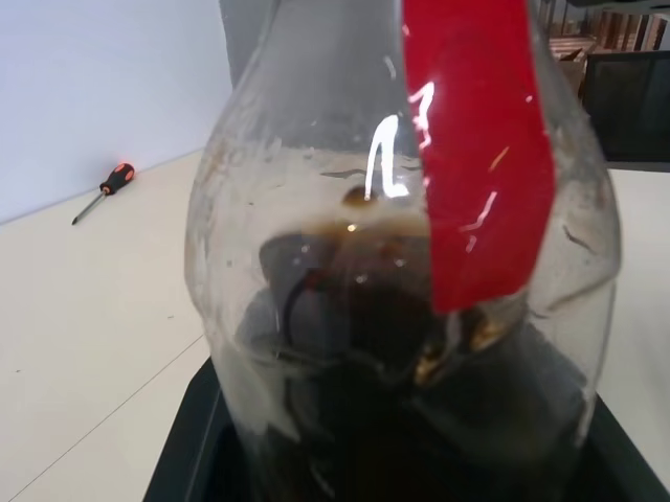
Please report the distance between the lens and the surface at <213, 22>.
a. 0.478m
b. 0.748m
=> b
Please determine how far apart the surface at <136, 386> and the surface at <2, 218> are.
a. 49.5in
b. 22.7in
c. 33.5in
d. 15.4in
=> d
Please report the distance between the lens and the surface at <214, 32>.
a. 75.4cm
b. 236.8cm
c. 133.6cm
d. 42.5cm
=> a
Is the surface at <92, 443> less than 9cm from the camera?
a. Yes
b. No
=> b
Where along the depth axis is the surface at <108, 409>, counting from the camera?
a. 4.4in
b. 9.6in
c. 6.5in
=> b
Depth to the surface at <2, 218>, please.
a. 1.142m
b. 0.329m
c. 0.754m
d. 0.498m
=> d
